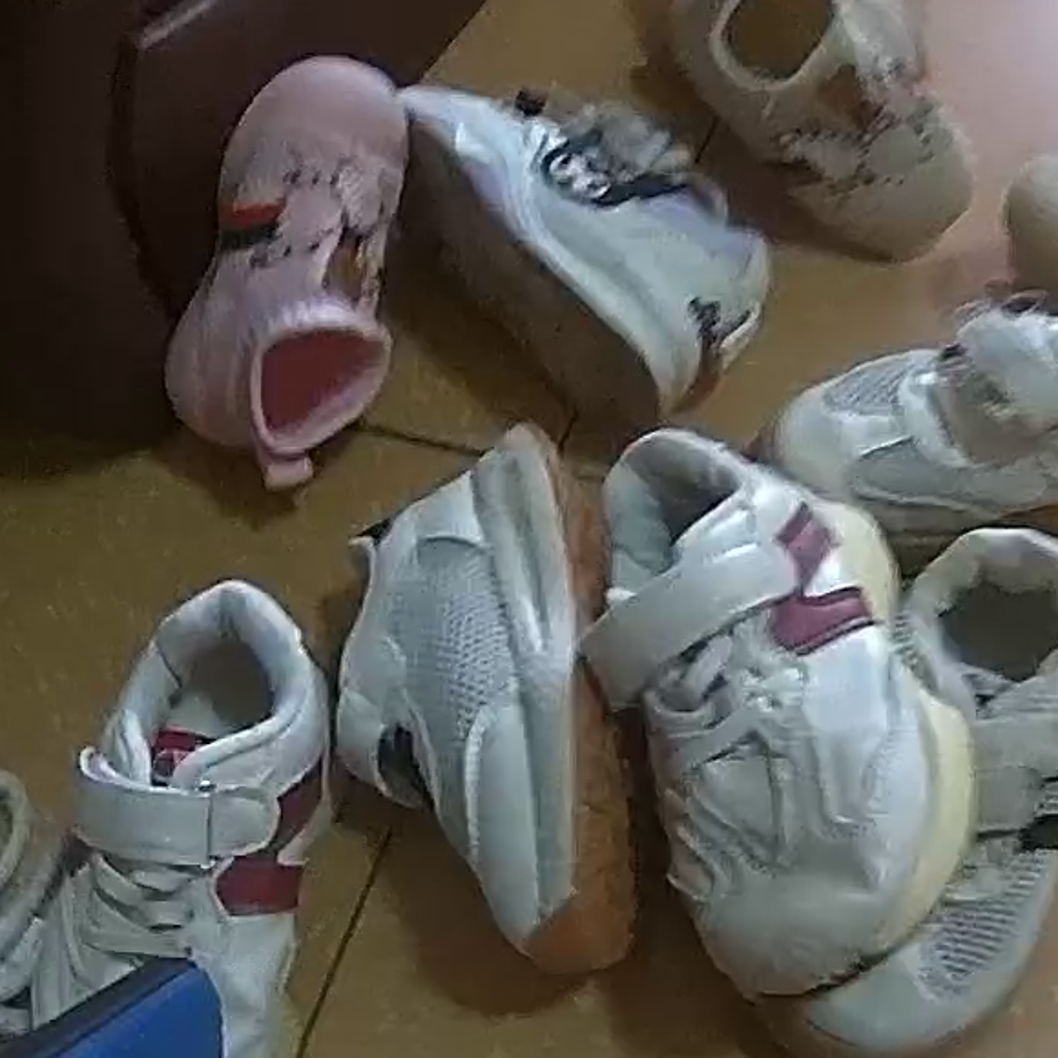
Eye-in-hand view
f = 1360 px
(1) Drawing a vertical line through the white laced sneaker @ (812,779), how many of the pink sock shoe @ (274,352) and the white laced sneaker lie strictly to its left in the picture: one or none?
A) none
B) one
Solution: B
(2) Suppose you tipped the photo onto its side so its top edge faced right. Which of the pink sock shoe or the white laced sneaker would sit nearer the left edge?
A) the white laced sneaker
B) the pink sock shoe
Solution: A
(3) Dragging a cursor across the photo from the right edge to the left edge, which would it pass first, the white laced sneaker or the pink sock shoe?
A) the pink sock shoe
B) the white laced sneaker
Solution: B
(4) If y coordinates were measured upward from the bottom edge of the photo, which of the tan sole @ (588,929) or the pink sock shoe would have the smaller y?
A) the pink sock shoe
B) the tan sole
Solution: B
